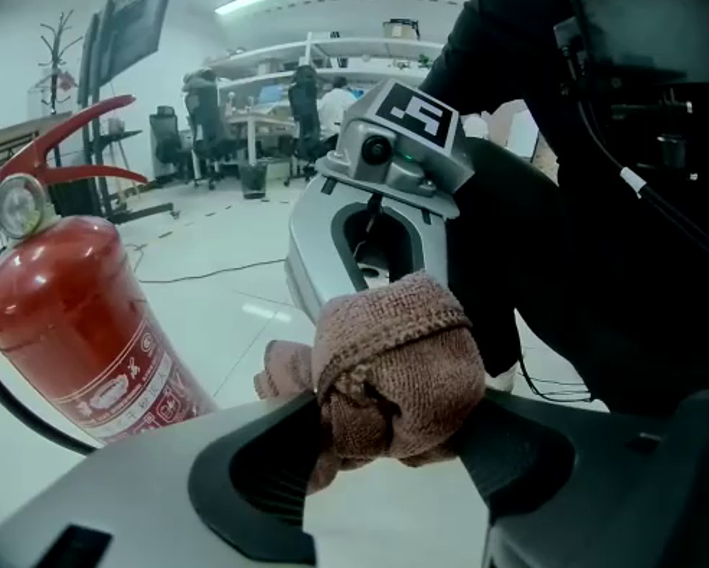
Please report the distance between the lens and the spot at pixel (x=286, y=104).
Roughly 233.5 centimetres.

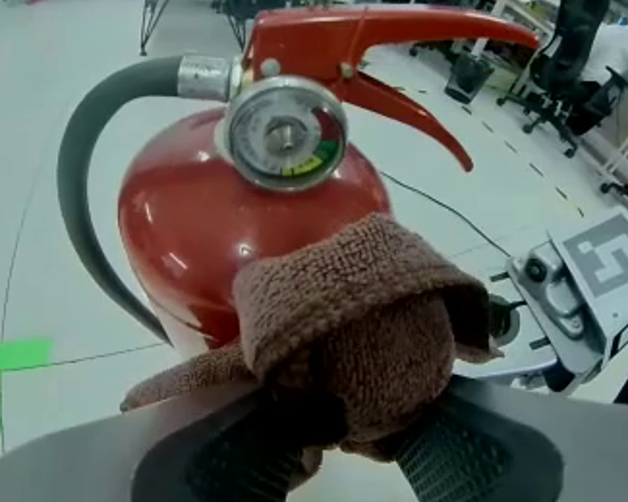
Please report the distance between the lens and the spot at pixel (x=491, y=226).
Roughly 79.3 centimetres.

